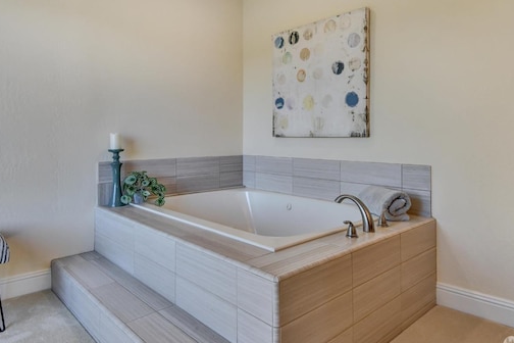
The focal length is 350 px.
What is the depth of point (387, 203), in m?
2.025
